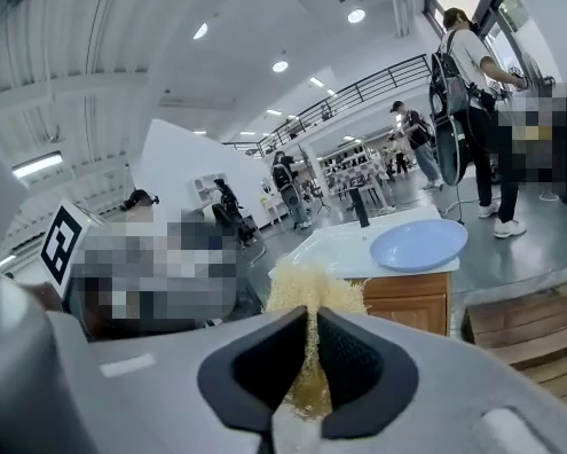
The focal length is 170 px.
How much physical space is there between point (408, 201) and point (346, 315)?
104.98 inches

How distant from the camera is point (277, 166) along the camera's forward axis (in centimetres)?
290.0

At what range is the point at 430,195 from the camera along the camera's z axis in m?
1.860

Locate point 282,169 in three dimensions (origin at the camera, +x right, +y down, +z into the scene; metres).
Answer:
(-0.034, -0.986, 2.885)

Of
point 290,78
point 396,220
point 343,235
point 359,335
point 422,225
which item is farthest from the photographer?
point 290,78

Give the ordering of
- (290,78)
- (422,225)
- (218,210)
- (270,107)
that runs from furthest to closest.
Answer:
1. (270,107)
2. (290,78)
3. (218,210)
4. (422,225)

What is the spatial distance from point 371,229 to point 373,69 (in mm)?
6030

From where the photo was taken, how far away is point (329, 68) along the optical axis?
418.6 cm

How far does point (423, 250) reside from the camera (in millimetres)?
343

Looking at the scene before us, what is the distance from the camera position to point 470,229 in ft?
2.888

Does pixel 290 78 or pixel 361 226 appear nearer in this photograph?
pixel 361 226

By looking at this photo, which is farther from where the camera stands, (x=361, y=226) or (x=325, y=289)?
(x=361, y=226)

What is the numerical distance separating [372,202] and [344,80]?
4567 mm

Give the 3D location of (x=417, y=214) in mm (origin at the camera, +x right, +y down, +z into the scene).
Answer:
(506, -46, 539)

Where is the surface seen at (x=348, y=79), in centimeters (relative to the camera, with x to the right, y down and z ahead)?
(188.2, -467.8, 419.8)

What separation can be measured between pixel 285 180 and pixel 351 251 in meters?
2.543

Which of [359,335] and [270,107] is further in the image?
[270,107]

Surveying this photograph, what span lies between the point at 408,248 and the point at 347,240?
29.3 centimetres

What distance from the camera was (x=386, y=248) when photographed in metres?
0.433

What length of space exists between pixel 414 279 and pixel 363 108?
5.825m

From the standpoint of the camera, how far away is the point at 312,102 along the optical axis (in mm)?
5342

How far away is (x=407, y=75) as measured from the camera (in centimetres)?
321.5

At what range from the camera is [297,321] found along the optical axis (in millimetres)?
90
